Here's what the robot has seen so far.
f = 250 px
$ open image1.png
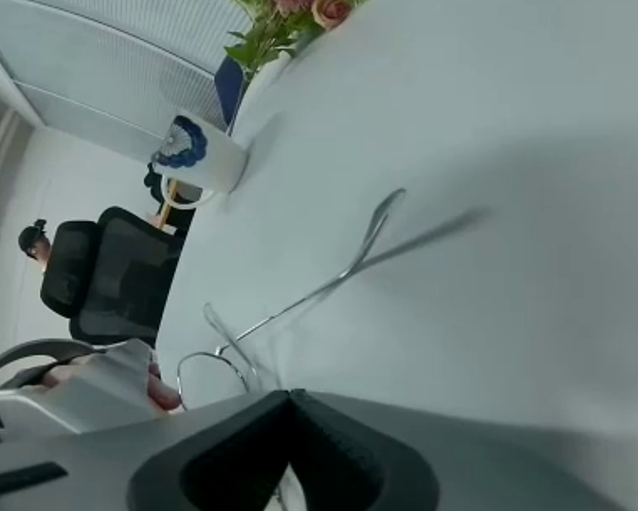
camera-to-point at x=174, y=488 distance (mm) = 38
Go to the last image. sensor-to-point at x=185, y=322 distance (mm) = 287
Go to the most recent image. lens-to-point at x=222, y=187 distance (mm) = 278
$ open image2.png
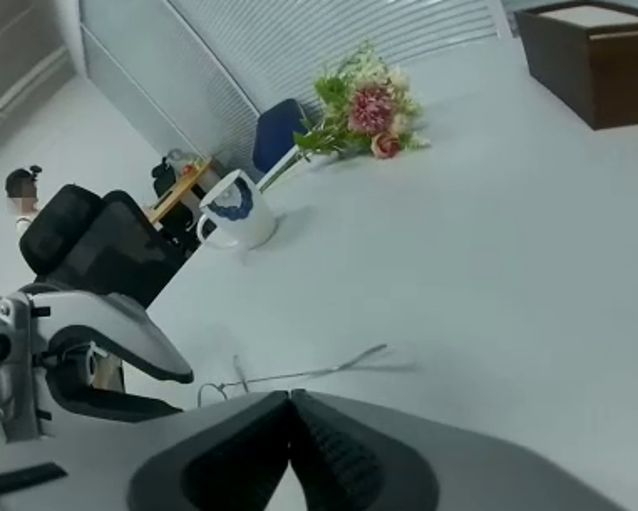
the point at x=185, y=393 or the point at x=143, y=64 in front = point at x=185, y=393
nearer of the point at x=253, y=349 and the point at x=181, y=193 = point at x=253, y=349
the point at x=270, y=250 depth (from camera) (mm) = 327
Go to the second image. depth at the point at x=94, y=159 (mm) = 2255
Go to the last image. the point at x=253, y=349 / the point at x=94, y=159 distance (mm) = 3509
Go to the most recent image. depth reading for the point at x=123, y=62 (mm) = 1415
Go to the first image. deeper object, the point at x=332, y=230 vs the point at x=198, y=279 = point at x=198, y=279
